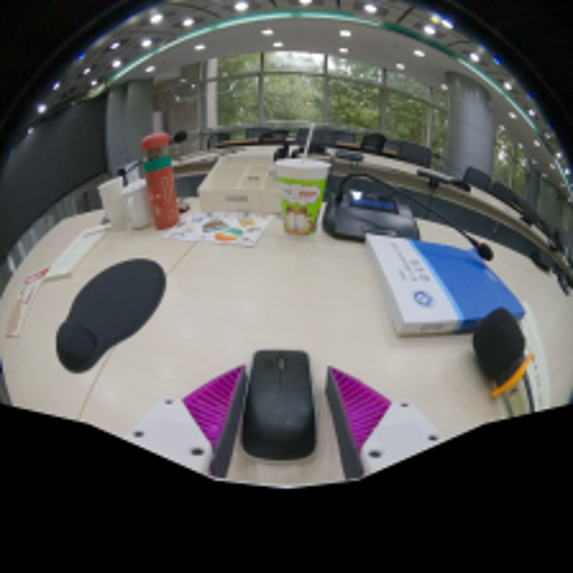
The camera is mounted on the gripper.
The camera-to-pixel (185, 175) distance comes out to 1.550 m.
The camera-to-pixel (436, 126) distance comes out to 3.283 m.
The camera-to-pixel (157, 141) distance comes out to 0.322 m.
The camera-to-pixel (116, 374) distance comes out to 0.177 m.
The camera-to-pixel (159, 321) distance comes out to 0.243 m.
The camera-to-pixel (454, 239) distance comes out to 0.461 m.
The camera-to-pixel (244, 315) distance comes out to 0.256 m.
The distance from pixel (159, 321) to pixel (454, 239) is 0.661 m.
